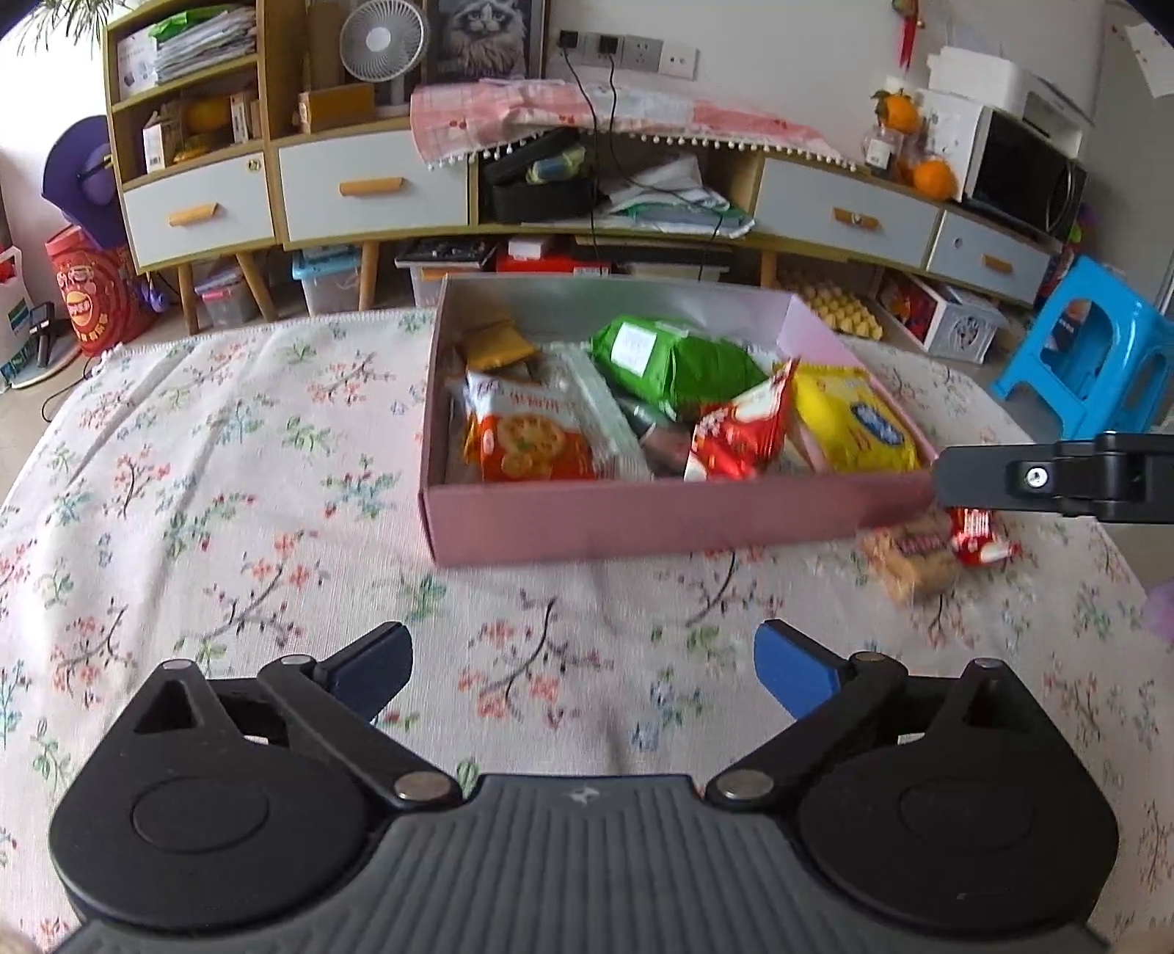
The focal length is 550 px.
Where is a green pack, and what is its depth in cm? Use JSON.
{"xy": [676, 362], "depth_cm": 24.0}
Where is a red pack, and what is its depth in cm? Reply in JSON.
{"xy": [741, 437], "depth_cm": 20.1}
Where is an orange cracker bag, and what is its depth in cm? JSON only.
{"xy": [526, 443], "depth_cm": 20.9}
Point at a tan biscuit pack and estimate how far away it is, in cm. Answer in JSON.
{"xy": [913, 555], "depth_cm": 22.3}
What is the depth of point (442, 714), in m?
0.174
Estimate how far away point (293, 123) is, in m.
0.750
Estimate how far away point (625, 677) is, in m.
0.193
